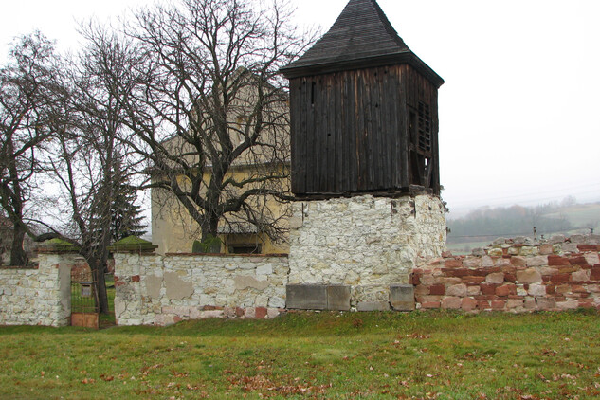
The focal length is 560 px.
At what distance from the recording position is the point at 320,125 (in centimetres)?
1326

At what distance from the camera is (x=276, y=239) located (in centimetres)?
1664

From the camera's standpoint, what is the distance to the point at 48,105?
1650cm

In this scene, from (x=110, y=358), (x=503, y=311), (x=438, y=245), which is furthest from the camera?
(x=438, y=245)

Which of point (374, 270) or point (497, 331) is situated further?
point (374, 270)

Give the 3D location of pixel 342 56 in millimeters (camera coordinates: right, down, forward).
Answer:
(996, -3353, 12984)

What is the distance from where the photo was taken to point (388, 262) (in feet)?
39.7

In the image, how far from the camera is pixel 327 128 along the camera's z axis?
1318 centimetres

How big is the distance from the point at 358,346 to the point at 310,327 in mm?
2831

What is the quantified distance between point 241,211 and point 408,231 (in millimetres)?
7965

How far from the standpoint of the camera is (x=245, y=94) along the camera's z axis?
18.8 metres

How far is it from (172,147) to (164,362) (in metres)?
9.61

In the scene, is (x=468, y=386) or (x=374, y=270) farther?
(x=374, y=270)

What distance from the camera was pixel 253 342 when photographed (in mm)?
10367

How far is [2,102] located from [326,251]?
43.5ft

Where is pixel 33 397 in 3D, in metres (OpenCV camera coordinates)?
(-3.38, 2.51, 7.06)

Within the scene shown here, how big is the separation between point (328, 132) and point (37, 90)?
34.6 feet

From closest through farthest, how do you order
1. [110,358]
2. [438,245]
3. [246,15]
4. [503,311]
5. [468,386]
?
[468,386] → [110,358] → [503,311] → [438,245] → [246,15]

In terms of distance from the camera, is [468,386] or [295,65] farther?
[295,65]

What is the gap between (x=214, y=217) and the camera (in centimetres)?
1630

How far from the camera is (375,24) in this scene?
13.5m

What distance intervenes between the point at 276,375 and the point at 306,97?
756cm

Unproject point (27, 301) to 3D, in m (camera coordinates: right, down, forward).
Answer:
(-7.90, 2.96, 16.16)
